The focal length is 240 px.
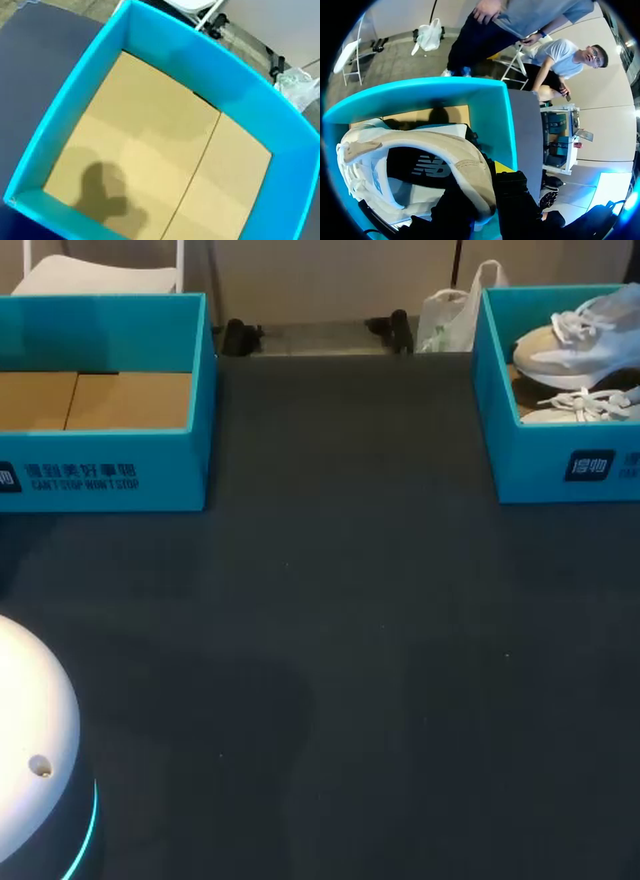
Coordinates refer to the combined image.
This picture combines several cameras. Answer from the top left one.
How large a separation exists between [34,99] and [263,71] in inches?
63.23

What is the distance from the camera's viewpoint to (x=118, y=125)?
15.12 inches

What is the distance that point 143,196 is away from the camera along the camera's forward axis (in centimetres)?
36.6

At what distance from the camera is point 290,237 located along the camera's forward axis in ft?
0.950

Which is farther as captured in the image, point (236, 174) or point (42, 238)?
point (236, 174)

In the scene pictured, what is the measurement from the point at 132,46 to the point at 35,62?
17.2 centimetres

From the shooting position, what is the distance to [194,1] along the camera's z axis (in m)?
0.990

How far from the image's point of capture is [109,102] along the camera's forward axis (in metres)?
0.390

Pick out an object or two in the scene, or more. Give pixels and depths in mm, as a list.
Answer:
- empty box [292,200]: 336 mm

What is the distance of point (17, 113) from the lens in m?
0.346

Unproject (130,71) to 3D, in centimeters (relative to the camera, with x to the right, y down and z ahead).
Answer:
(-4.9, -8.6, 41.4)

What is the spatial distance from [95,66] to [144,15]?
0.335 ft

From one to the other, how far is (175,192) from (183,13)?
53.27 inches

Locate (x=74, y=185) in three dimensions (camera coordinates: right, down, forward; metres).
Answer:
(-0.130, 0.099, 0.339)

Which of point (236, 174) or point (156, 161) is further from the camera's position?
point (236, 174)

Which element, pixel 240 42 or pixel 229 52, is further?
pixel 240 42

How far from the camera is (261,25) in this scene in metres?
1.416

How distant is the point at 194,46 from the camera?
33.1 centimetres
